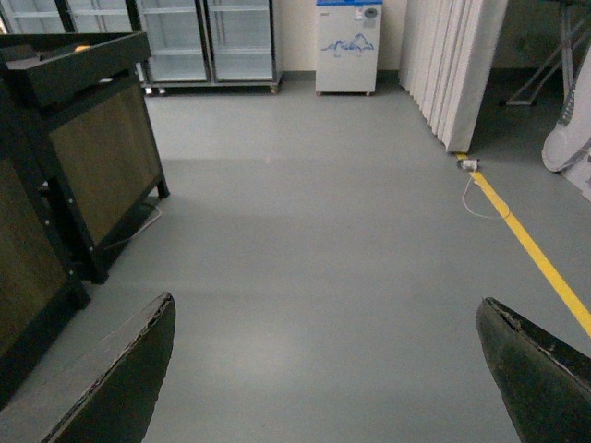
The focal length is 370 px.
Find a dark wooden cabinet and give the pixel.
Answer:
[82,156]

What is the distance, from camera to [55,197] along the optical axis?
1097 millimetres

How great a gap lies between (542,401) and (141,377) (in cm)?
8.6

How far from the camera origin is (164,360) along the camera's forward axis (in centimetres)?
9.2

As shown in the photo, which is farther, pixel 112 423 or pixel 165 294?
pixel 165 294

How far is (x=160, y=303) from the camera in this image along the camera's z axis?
0.089 m

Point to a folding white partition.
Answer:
[452,65]

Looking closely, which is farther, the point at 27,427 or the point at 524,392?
the point at 524,392

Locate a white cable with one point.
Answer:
(465, 198)

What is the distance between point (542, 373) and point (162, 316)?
0.281ft

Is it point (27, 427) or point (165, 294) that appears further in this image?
point (165, 294)

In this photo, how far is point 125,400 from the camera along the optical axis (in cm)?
7.5

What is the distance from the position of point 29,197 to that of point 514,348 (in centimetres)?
118.9

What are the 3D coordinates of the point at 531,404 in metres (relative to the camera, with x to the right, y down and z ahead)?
(0.051, 0.039, 0.080)

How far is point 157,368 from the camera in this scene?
87mm

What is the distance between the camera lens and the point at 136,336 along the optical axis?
79 mm

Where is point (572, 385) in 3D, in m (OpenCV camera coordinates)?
(0.053, 0.030, 0.069)

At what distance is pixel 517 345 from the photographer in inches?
3.24

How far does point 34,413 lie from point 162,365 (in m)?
0.032

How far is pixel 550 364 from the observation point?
74 mm
